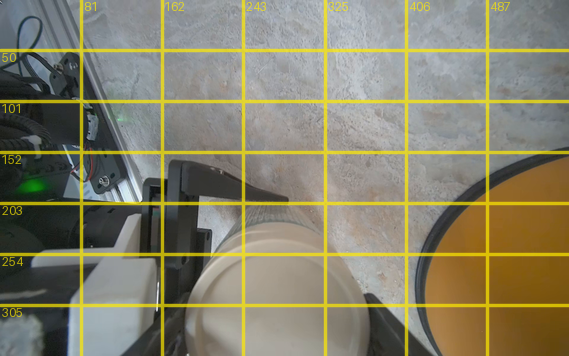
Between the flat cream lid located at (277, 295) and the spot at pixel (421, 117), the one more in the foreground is the flat cream lid located at (277, 295).
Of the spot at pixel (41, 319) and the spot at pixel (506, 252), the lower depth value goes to the spot at pixel (41, 319).
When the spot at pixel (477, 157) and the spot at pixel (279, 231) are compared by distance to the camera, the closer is the spot at pixel (279, 231).
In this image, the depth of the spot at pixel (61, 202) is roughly 166 millimeters.
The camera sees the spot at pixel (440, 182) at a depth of 188 millimeters.
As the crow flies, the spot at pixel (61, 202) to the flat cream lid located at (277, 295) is 199 millimeters.
